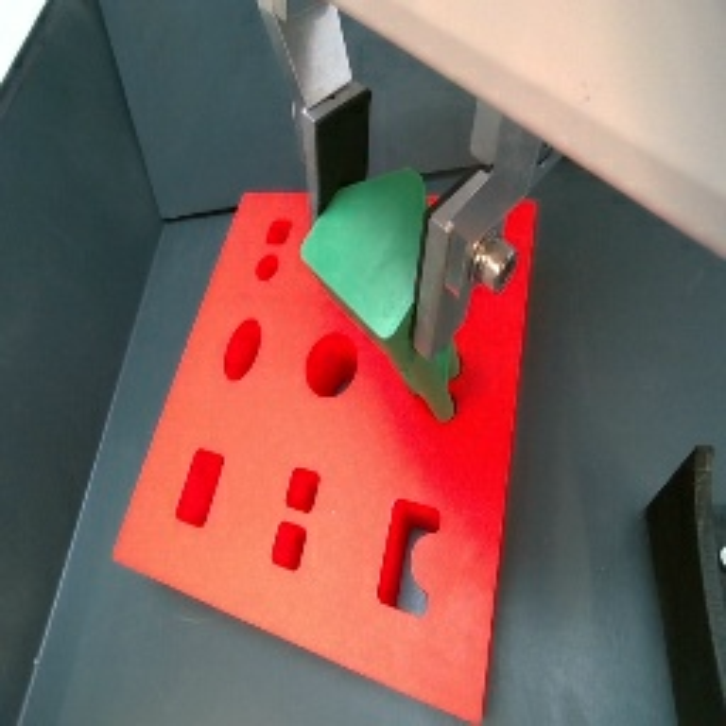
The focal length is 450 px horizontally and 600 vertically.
The estimated depth of the spot at pixel (321, 180) from the camera is 13.6 centimeters.
Between the spot at pixel (628, 701) and the spot at pixel (126, 231), the object deeper in the scene is the spot at pixel (126, 231).
The spot at pixel (143, 398) lies at roughly 38.8 centimeters from the camera.
From the look of it, the spot at pixel (523, 520) is 26.9 centimeters from the camera.
Going straight from the spot at pixel (63, 418) to the spot at pixel (157, 112) covers 23.3 centimeters.
